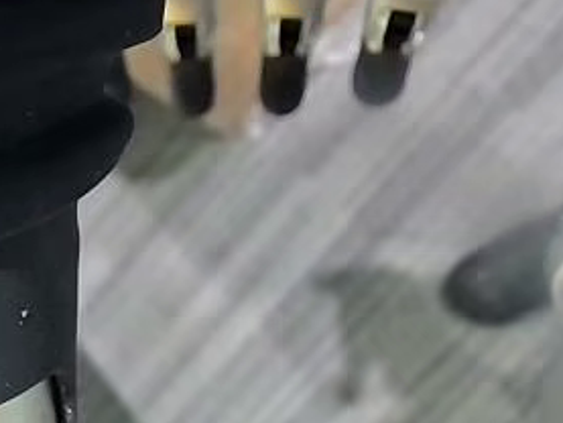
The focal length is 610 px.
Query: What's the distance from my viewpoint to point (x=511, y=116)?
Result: Around 563 millimetres.
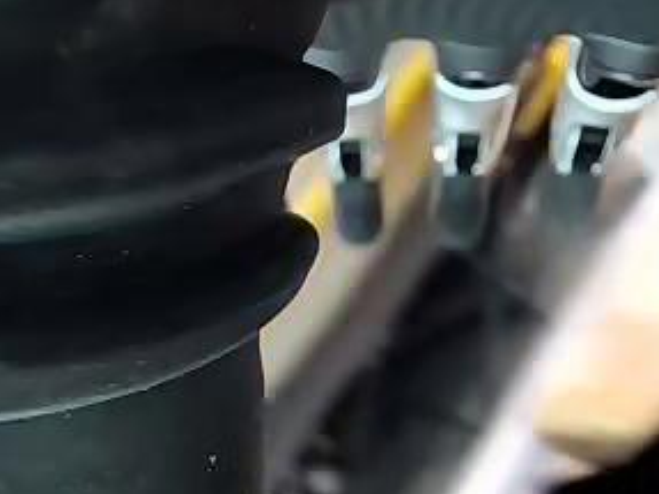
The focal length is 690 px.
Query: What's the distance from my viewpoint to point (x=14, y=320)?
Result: Around 57 millimetres.
